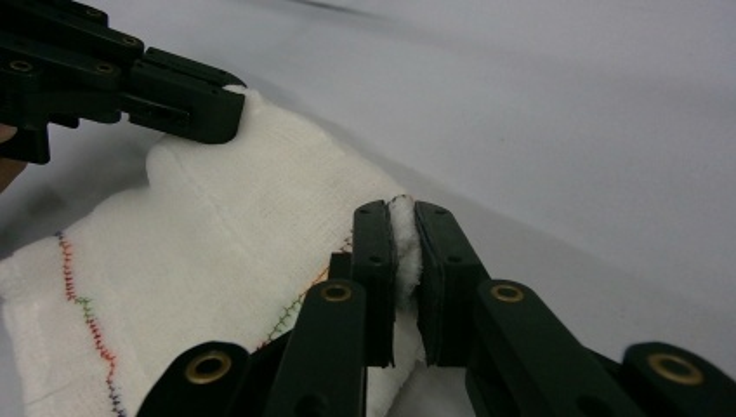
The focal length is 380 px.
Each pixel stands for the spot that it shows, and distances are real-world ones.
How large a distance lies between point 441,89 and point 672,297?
0.106 metres

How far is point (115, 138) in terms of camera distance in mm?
213

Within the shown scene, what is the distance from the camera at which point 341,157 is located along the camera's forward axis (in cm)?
13.9

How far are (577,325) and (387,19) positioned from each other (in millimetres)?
164

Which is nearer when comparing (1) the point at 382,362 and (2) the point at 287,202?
(1) the point at 382,362

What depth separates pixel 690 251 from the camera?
0.101 metres

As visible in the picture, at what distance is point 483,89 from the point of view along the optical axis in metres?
0.151

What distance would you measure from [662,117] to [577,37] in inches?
1.93

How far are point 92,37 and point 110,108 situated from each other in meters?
0.034

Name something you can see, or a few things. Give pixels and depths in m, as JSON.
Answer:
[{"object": "cloth", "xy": [216, 235], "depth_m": 0.134}]

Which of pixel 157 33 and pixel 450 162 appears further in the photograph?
pixel 157 33

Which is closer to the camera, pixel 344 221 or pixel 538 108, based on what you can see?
pixel 344 221

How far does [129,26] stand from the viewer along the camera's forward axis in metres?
0.285

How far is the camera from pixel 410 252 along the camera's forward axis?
0.094 metres

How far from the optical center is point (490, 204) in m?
0.125

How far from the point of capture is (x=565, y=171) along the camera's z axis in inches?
4.86

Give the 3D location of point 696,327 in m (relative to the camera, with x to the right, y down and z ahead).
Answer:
(0.082, 0.029, 0.093)

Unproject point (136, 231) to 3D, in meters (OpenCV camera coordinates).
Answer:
(-0.098, 0.010, 0.159)
